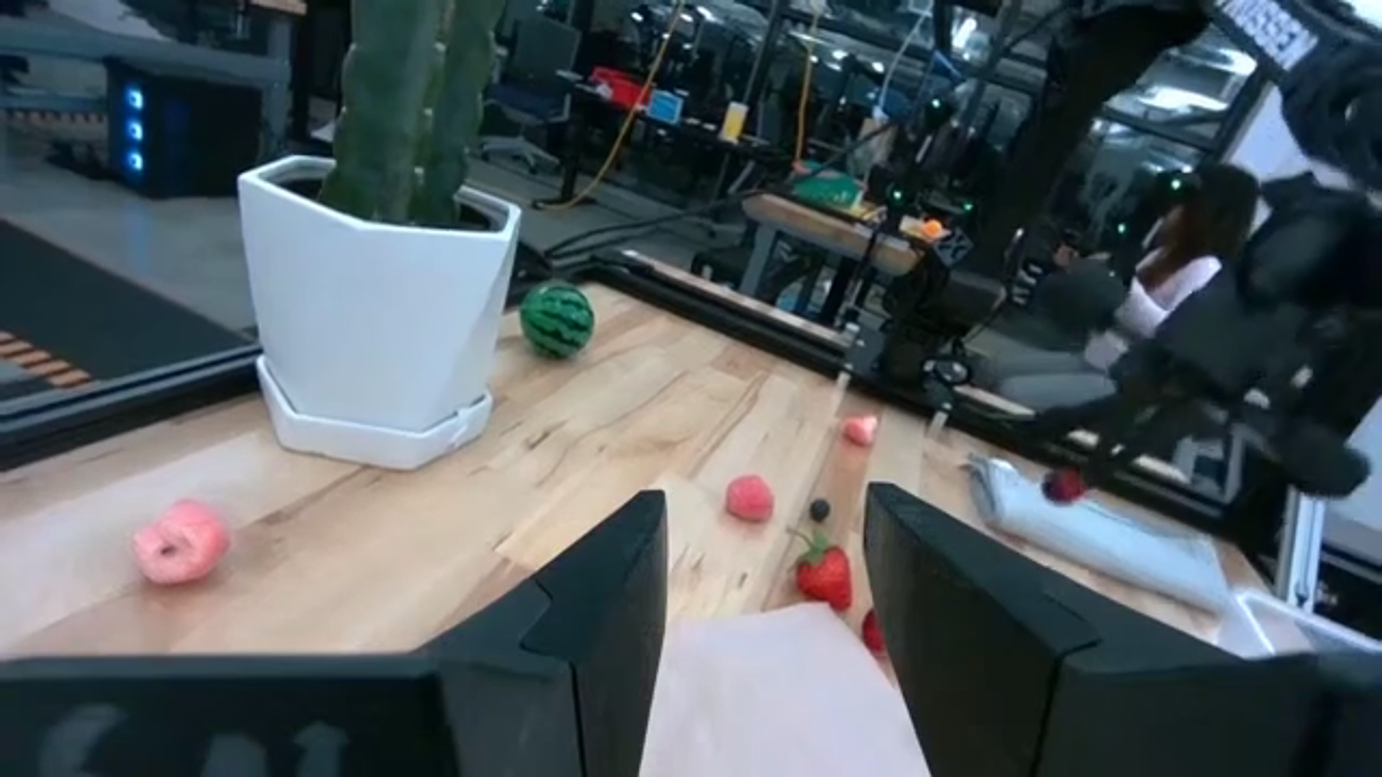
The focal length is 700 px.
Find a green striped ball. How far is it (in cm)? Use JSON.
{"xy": [558, 314], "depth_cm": 57.1}
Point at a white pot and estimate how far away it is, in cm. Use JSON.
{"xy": [376, 292], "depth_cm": 34.0}
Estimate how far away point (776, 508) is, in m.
0.482
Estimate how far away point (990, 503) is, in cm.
57.0
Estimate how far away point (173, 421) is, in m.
0.370
